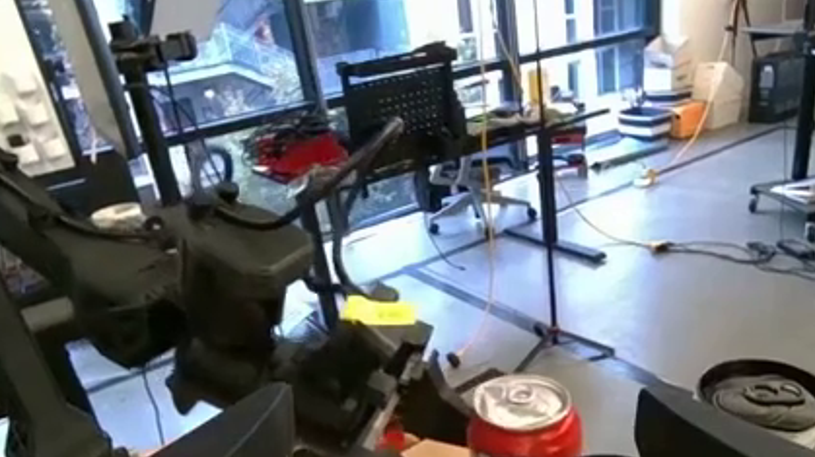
Operator: If a caption for this image read 'the white can at (757, 389) is on the right, the red can at (524, 430) is on the left', would the caption contain an error?
Robot: No
Operator: After rotating this photo by 180 degrees, is the white can at (757, 389) to the right or left of the red can at (524, 430)?
Robot: Left
